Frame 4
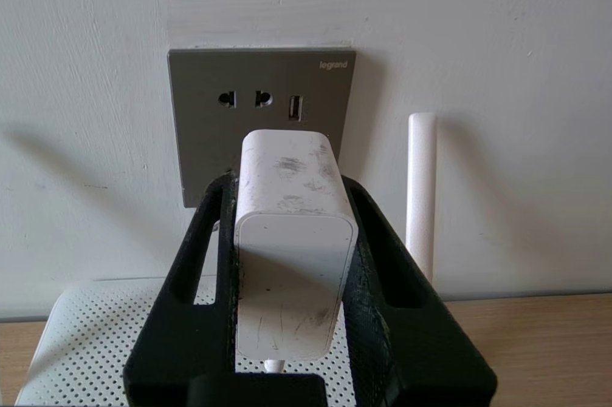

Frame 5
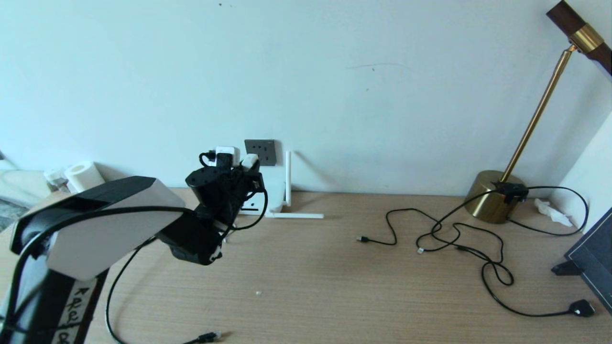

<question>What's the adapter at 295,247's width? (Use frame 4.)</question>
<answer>1.1 in</answer>
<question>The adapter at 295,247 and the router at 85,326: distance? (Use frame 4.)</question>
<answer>7.5 in</answer>
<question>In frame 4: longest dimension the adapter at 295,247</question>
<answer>2.8 in</answer>
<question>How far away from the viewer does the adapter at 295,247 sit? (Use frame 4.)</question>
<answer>3.8 in</answer>
